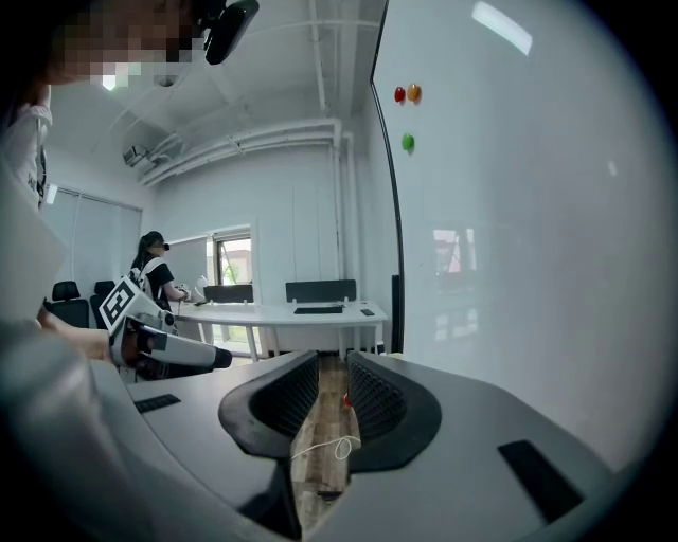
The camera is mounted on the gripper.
Looking through the camera, the long white desk @ x=274, y=312 is about 4.9 feet away.
The straight-line distance between the spot at pixel x=333, y=236 and the long white desk @ x=274, y=312 is 3.5 feet.
The spot at pixel x=355, y=128 and the spot at pixel x=225, y=319 sit about 9.3 feet from each other.
From where the picture was taken, the spot at pixel x=355, y=128 is about 5.9 feet away.
The spot at pixel x=354, y=192 lies at roughly 6.0 feet from the camera.
